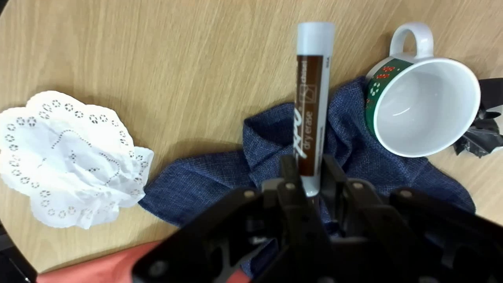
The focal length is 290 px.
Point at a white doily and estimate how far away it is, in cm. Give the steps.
Location: (74, 157)
Opposite edges: (25, 106), (119, 213)
Size in the image = sqrt((119 - 25)^2 + (213 - 106)^2) = 142 px
Real size: about 20.5 cm
Depth = focal length * real size / size in the image = 290 * 20.5 / 142 = 41.9 cm
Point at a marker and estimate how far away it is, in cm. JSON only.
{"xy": [310, 114], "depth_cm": 15.2}
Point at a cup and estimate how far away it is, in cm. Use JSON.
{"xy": [428, 108], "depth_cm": 39.1}
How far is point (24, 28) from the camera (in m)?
0.357
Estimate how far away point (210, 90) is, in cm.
39.6
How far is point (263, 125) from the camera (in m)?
0.412
